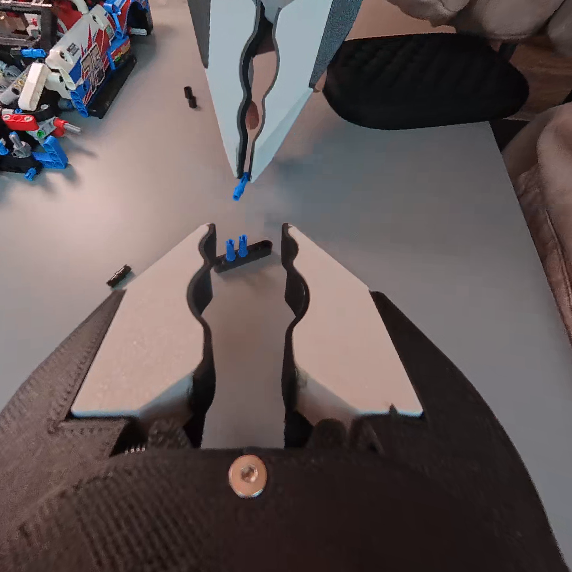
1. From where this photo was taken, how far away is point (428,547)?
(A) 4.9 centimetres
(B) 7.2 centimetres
(A) 4.9 centimetres
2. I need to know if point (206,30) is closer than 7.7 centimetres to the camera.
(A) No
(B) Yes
(A) No
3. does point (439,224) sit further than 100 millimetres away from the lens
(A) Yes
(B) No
(A) Yes
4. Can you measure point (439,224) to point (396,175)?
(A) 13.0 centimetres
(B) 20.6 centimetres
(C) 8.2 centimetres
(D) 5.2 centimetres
(D) 5.2 centimetres
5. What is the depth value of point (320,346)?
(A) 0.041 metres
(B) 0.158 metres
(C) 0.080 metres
(C) 0.080 metres
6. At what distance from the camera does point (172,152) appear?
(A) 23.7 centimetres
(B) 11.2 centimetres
(A) 23.7 centimetres
